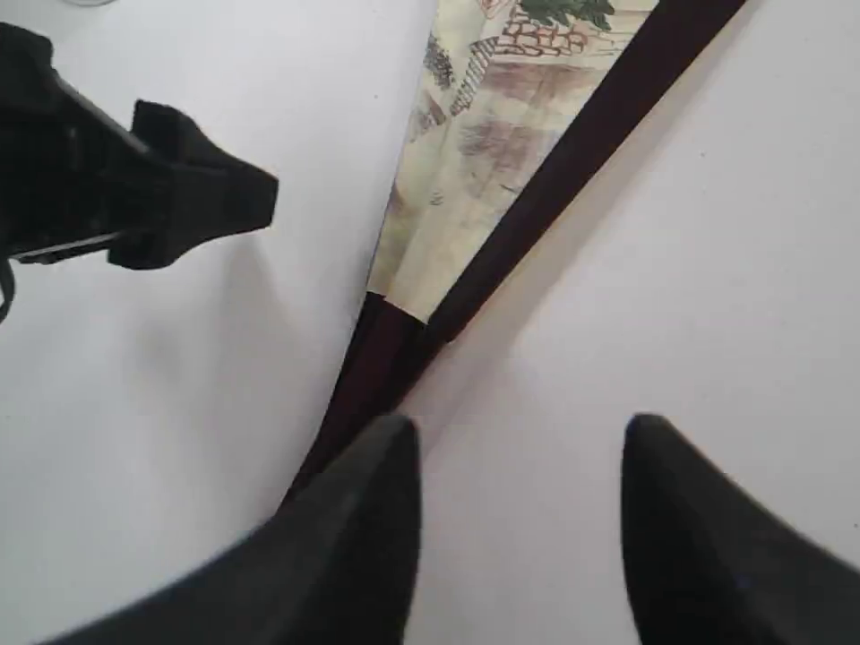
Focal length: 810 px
**Estimate how much forward motion is left before the fingertips draw level with the fan paper at (x=481, y=152). In centimetres, please.**
22

**The fan paper at (x=481, y=152) on the left side of the tool? Yes or no?**
yes

